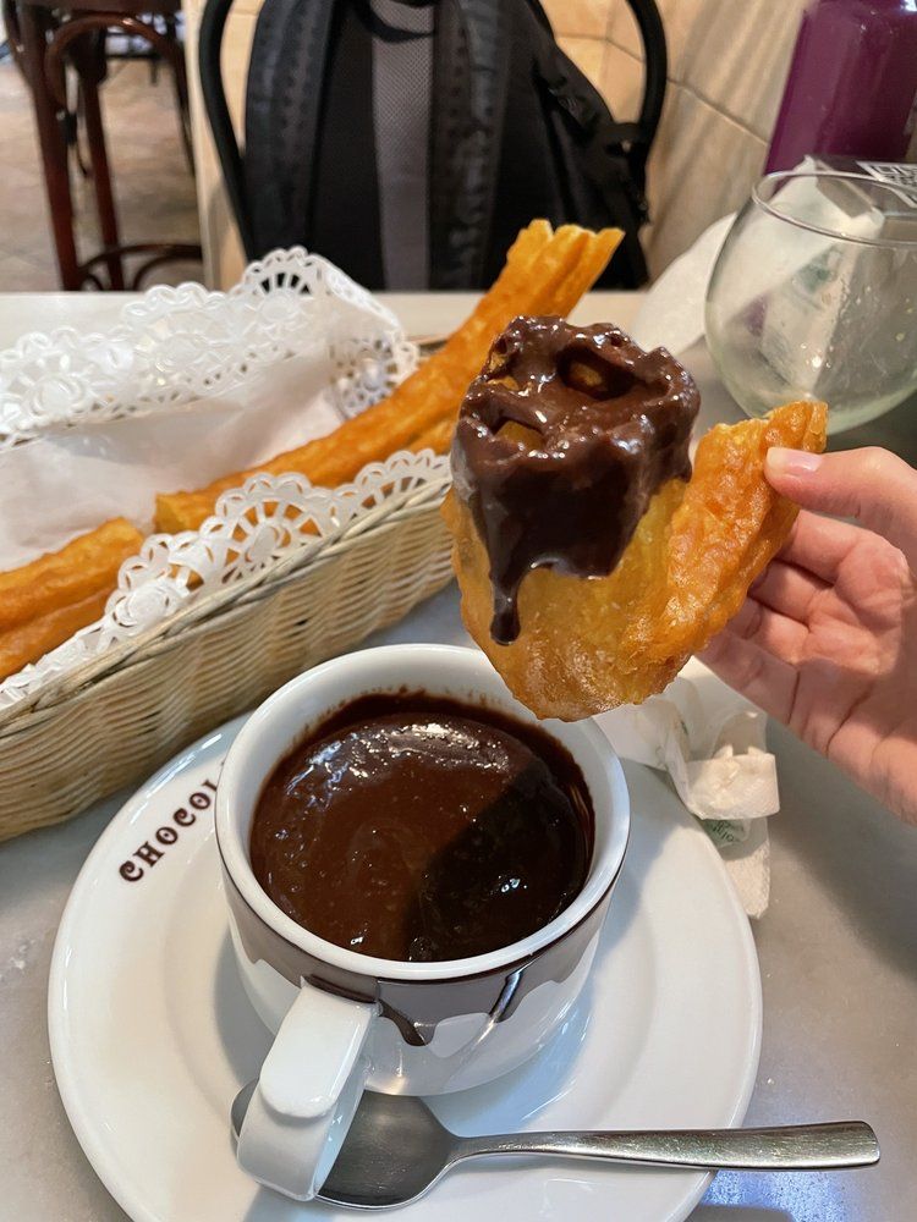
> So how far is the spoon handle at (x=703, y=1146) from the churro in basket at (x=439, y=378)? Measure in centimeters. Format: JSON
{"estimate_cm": 26.8}
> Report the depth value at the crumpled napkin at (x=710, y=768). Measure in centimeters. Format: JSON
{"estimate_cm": 35.5}
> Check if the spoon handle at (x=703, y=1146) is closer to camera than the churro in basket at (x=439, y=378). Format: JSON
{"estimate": true}
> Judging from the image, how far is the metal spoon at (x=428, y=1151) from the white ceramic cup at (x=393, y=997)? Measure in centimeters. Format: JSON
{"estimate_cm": 4.2}
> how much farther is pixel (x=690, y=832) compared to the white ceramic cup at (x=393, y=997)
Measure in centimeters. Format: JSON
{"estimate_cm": 8.5}
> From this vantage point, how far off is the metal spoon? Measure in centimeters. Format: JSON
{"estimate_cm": 28.4}
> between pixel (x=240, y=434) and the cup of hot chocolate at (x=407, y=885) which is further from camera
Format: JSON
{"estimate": "pixel (x=240, y=434)"}
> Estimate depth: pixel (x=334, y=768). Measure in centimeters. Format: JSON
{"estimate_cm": 32.9}
